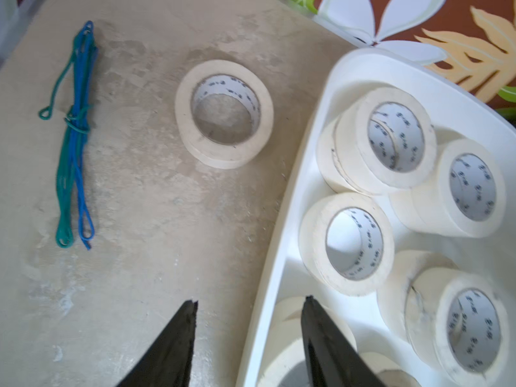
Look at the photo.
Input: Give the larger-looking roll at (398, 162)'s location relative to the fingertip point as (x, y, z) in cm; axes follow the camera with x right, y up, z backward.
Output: (19.0, 8.5, -18.8)
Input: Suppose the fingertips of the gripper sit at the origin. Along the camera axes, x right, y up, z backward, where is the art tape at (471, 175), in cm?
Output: (30.5, 7.0, -20.7)
